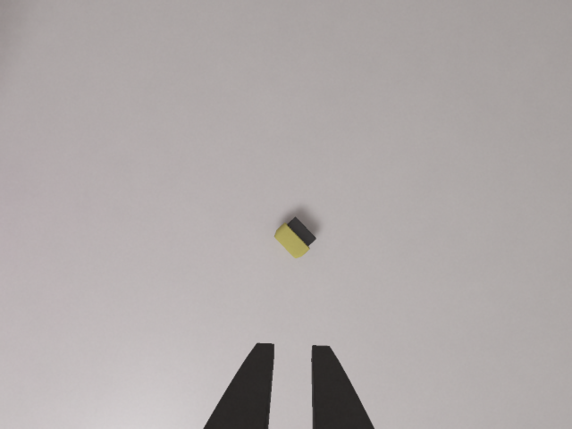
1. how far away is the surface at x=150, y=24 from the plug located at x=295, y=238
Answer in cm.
roughly 24.5 cm
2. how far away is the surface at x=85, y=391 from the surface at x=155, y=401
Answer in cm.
roughly 7.5 cm
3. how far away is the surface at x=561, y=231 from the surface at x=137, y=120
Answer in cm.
roughly 43.6 cm
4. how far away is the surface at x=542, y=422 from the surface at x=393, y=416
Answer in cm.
roughly 15.9 cm
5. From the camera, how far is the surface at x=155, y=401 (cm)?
roughly 42.4 cm
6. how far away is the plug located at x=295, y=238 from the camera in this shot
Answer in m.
roughly 0.389 m
